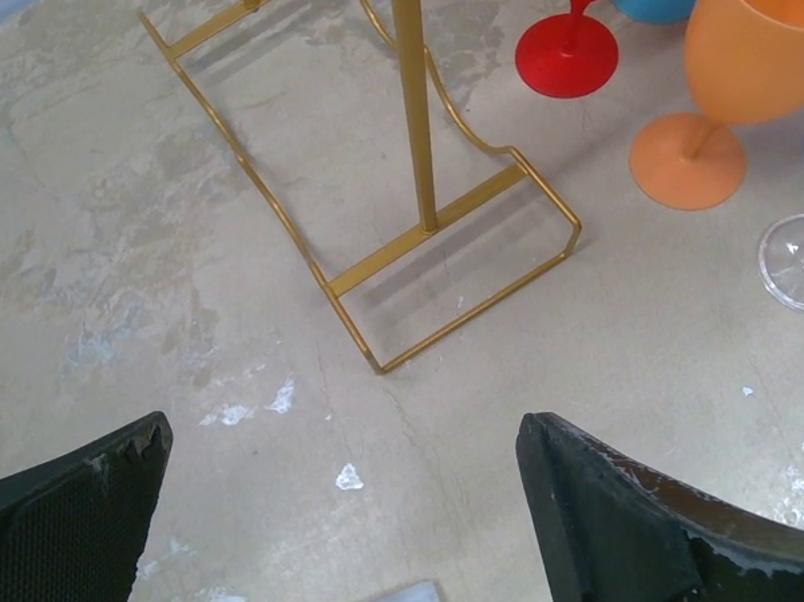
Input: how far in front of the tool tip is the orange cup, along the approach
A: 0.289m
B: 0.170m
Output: B
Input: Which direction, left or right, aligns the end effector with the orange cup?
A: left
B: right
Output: B
